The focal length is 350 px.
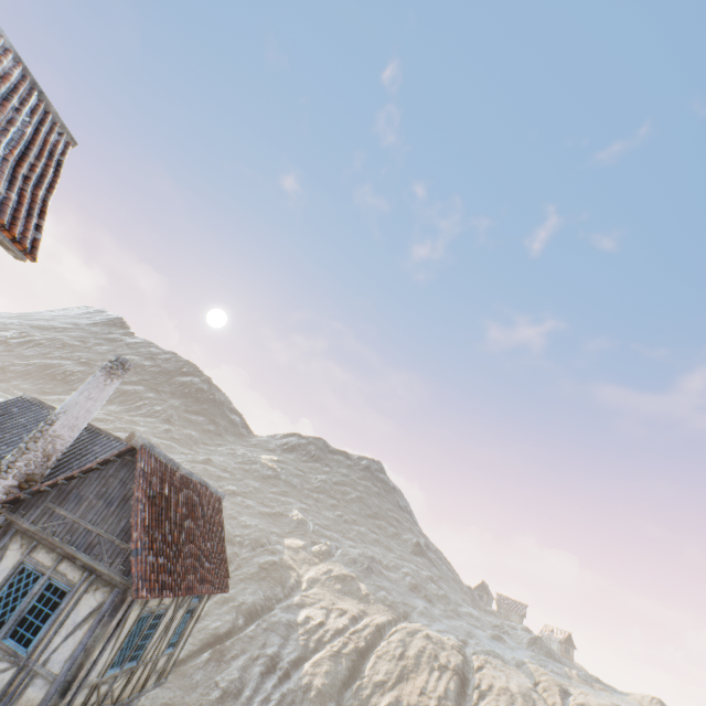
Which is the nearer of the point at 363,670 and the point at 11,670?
the point at 11,670

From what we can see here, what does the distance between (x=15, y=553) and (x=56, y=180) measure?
30.2 feet

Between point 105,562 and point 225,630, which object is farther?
point 225,630

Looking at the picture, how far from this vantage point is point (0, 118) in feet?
17.6

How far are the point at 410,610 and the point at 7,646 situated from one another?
54.6 metres

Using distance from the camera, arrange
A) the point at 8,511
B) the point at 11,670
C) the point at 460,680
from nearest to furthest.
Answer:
1. the point at 11,670
2. the point at 8,511
3. the point at 460,680

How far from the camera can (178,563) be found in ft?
34.8

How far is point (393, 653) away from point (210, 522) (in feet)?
112

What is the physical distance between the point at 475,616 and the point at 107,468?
75.9 meters

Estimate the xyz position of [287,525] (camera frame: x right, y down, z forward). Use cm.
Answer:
(-1170, 3078, 6294)

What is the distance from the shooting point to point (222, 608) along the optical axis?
113 ft

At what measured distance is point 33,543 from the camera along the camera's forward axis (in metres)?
9.08

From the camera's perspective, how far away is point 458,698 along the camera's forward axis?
32750mm

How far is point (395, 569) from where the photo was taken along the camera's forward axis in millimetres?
65250

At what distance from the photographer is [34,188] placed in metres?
5.78

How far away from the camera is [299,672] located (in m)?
30.5

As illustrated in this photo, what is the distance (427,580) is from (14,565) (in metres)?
75.0

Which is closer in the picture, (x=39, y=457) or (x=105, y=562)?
(x=105, y=562)

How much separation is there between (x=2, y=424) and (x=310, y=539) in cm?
5683

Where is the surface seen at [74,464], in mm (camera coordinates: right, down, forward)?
(-9284, 3732, 11766)

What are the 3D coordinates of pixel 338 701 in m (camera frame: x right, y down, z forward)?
(-1.24, 28.96, 29.38)

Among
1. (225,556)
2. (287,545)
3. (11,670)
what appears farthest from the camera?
(287,545)

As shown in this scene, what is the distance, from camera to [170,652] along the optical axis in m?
11.9
